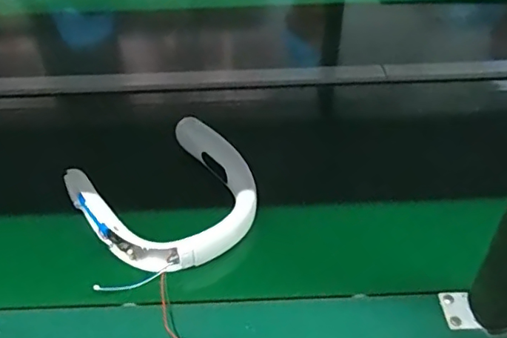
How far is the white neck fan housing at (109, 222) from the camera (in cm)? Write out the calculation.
Endpoints: (95, 235), (248, 166)
Actual span ≈ 20.1 cm
Span in the image = √((248 − 95)² + (235 − 166)²) = 168 px
Focal length ≈ 520 px
Depth = focal length × actual span ÷ span in the image = 520 × 20.1 ÷ 168 = 62.2 cm
